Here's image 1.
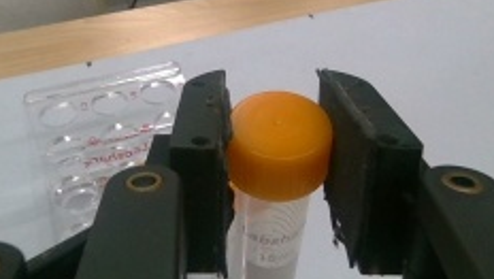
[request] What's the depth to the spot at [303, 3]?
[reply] 47.0 centimeters
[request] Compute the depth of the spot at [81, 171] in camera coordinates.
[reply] 19.2 centimeters
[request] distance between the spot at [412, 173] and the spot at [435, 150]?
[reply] 24.7 centimeters
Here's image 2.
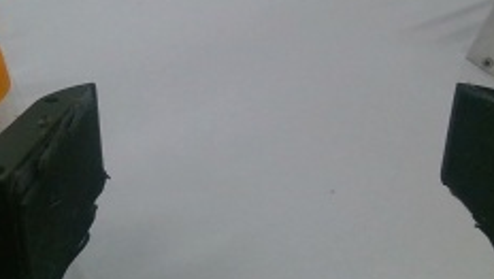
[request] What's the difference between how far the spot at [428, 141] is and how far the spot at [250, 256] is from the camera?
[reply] 6.8 centimeters
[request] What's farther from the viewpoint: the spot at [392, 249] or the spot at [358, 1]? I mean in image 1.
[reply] The spot at [358, 1]
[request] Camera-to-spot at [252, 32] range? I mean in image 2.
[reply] 34.8 centimeters
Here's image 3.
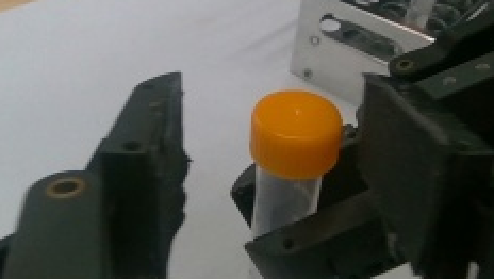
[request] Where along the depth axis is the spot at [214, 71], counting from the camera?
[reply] 36.6 centimeters
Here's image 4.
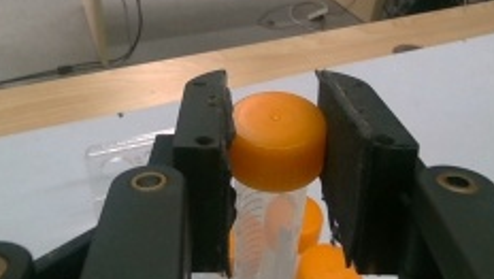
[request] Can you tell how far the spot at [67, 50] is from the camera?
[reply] 171.6 centimeters
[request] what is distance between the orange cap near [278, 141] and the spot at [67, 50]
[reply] 179.5 centimeters
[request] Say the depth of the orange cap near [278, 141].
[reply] 9.7 centimeters
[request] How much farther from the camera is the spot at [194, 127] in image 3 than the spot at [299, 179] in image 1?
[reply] 22.4 centimeters
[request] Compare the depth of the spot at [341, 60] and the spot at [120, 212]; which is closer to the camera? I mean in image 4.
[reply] The spot at [120, 212]
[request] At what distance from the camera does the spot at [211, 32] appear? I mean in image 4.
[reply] 187.9 centimeters
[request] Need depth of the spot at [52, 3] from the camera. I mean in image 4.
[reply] 201.4 centimeters
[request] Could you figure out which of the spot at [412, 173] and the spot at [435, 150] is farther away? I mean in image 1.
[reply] The spot at [435, 150]
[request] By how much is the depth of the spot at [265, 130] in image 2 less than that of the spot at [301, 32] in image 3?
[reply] 6.5 centimeters
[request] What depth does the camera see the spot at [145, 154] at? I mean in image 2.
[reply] 25.5 centimeters
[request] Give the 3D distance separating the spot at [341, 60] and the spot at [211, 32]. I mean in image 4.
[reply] 142.5 centimeters
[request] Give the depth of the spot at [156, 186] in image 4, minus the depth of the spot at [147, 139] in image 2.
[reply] -19.1 centimeters
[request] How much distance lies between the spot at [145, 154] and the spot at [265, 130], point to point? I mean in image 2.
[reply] 7.2 centimeters
